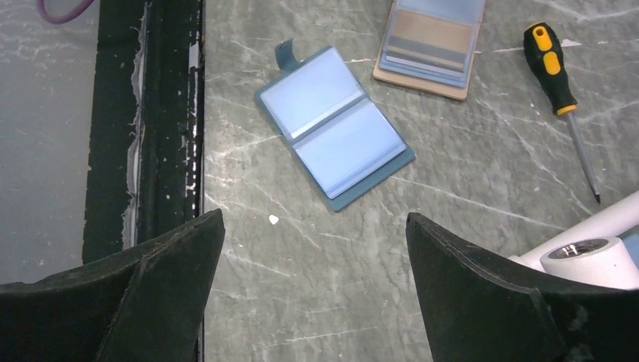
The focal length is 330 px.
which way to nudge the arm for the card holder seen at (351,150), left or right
right
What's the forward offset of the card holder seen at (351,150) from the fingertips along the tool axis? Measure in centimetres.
15.9
